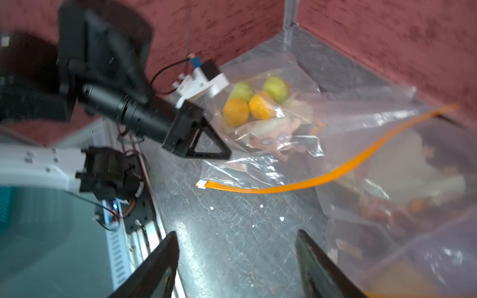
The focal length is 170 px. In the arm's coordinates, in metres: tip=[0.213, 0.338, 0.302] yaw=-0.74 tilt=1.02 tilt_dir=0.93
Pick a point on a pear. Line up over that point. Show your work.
Pear: pixel (241, 91)
Going straight down, the gripper lands at: (257, 252)
Gap right in the picture ≈ -0.021 m
Gap up in the picture ≈ 0.361 m
Picture right, in the arm's axes = (cos(yaw), sin(yaw)) = (cos(-0.74), sin(-0.74)) = (0.738, -0.674)
Picture up, in the arm's axes = (-sin(yaw), cos(yaw)) = (0.674, 0.738)
Move = gap right × picture right + gap up × picture up = -0.021 × (0.738, -0.674) + 0.361 × (0.674, 0.738) = (0.228, 0.281) m
Target = tip + move = (0.213, 0.338) + (0.228, 0.281) = (0.441, 0.619) m
Length of the move = √(0.228² + 0.281²) = 0.362 m
Lined up before the move (within 0.02 m)? 0.362 ≥ 0.02, so no
